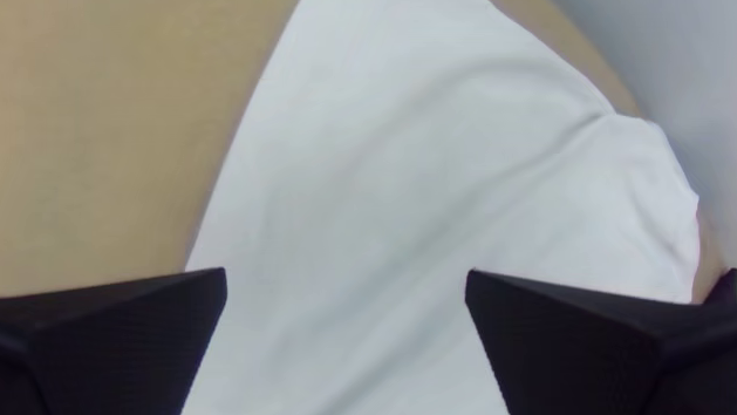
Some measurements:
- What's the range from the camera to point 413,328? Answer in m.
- Approximately 0.263m.
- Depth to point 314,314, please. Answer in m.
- Approximately 0.235m.
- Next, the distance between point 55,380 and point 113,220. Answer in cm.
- Approximately 17.6cm.
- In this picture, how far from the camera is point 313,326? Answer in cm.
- Approximately 23.5cm.
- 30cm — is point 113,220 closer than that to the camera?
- Yes.
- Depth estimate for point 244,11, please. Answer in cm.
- Approximately 21.6cm.
